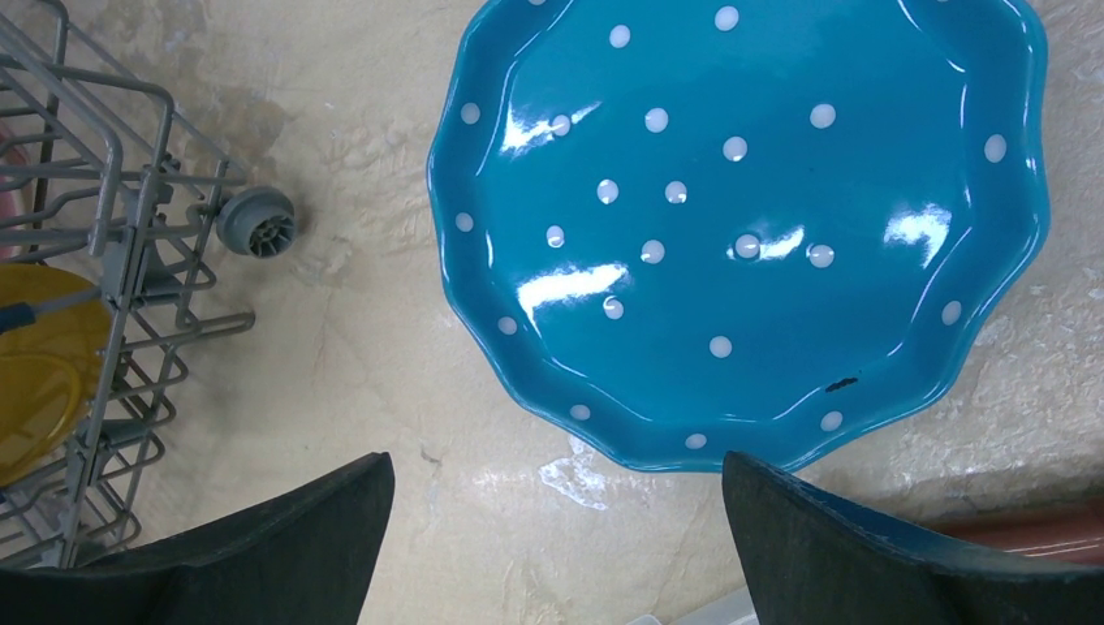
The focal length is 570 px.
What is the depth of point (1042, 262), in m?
0.167
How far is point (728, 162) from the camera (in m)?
0.190
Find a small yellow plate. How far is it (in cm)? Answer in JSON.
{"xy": [51, 363], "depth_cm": 24.0}
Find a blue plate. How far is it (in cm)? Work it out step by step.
Pixel: (737, 182)
Opposite edges: (438, 235), (1044, 235)
Span in pixels = 1044 - 438 = 606 px
Actual span ≈ 19.2 cm
Distance = focal length · actual span / span in pixels = 570 · 19.2 / 606 = 18.1 cm
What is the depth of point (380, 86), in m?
0.255
